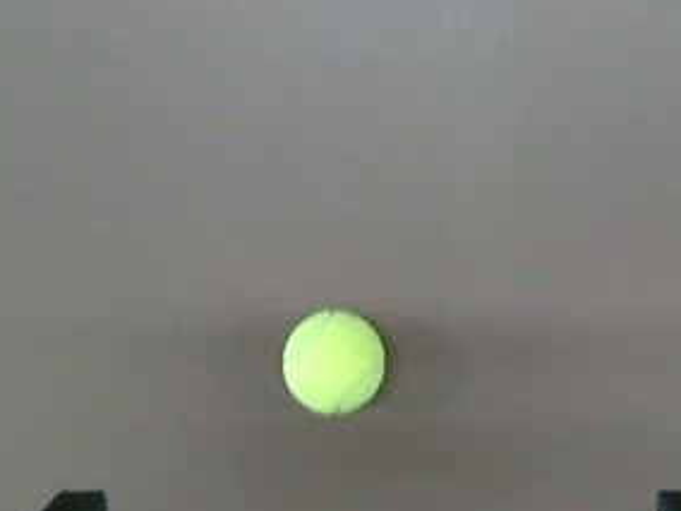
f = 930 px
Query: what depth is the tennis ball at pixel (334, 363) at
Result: 604 millimetres
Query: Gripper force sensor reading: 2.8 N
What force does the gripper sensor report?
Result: 2.8 N
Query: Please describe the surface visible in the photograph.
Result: A plain, smooth grey-brown surface
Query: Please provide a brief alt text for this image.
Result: Yellow-green tennis ball on a plain surface
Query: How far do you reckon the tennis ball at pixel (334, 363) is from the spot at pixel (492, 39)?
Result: 236 millimetres
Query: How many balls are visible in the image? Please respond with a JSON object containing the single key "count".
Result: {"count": 1}
